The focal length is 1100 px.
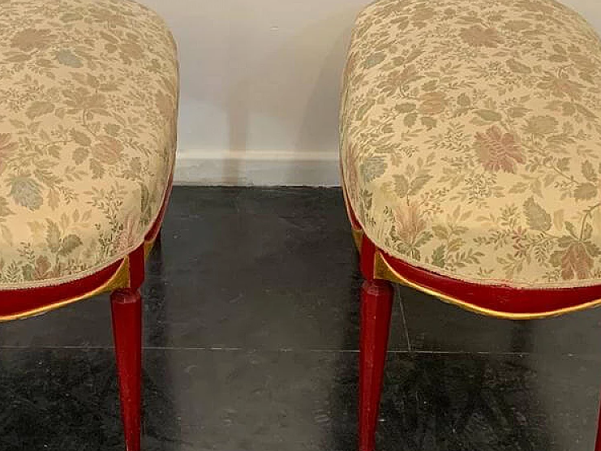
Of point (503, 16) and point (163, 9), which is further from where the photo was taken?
point (163, 9)

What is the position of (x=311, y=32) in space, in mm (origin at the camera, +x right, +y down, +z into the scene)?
(19, -351, 2011)

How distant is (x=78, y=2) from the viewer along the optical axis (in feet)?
5.44

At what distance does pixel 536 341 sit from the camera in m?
1.80

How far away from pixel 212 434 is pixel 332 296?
39 centimetres

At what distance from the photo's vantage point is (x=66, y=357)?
173 cm

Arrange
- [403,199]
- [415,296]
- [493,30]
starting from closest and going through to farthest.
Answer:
[403,199] < [493,30] < [415,296]

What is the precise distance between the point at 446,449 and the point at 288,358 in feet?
0.98

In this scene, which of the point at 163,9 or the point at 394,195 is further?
the point at 163,9

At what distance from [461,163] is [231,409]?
566 millimetres

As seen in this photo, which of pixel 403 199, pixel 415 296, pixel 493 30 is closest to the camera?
pixel 403 199

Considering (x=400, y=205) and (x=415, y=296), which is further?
(x=415, y=296)

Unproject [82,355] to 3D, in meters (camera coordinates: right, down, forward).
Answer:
(-0.35, 0.21, 1.73)

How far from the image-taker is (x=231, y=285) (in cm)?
191

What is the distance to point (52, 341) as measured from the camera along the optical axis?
176 cm

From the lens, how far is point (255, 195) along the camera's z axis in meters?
2.15

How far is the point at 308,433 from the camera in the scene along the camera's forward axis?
1.61m

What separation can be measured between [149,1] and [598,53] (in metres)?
0.81

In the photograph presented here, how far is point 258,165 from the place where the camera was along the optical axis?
215 centimetres

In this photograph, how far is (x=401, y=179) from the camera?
1.32 metres

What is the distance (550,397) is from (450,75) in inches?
21.5

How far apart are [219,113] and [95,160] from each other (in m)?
0.80

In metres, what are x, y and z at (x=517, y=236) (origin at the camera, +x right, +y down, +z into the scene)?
(0.25, 0.01, 1.27)
